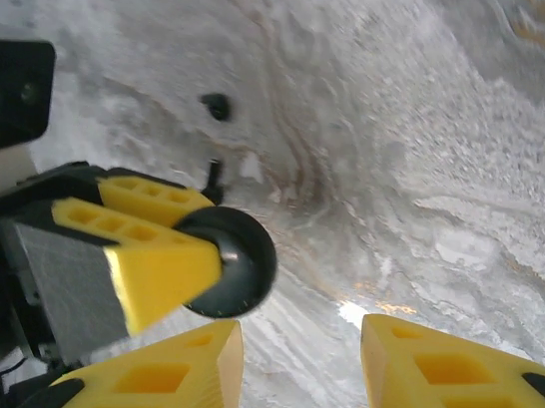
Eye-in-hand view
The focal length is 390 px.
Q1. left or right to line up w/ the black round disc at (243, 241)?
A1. left

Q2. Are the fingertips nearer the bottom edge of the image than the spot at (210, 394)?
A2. no

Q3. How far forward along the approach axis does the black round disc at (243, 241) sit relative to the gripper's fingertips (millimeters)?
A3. 58

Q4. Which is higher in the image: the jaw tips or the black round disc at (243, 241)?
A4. the black round disc at (243, 241)

